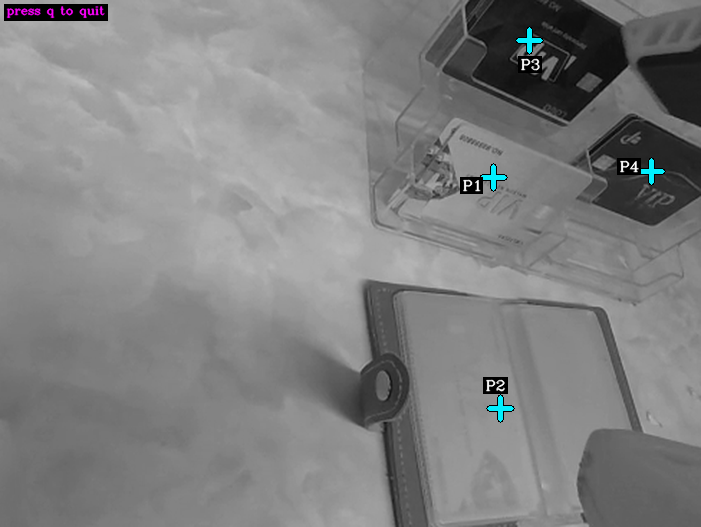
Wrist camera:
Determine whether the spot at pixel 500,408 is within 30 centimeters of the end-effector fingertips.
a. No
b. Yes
b. Yes

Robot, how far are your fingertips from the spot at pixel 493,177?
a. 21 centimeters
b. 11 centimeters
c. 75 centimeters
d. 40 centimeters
a. 21 centimeters

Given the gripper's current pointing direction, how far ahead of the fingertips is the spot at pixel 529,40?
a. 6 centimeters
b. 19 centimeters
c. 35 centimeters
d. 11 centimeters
b. 19 centimeters

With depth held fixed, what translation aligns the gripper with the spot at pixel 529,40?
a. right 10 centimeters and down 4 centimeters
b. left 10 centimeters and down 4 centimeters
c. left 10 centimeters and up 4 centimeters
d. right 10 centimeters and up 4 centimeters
d. right 10 centimeters and up 4 centimeters

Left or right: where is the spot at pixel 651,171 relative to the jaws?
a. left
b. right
b. right

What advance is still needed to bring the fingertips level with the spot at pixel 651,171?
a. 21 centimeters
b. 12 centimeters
a. 21 centimeters

